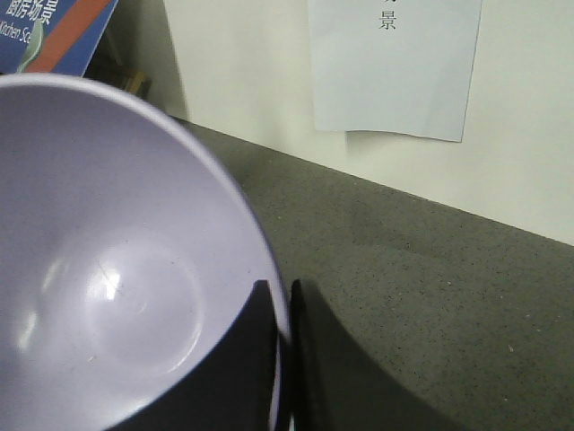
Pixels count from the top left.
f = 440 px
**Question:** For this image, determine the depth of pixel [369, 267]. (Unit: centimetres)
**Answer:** about 58.6 cm

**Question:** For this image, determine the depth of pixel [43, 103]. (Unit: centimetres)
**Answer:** about 11.7 cm

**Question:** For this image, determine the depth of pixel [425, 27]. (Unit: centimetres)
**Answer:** about 51.7 cm

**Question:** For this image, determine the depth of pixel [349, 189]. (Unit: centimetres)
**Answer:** about 72.7 cm

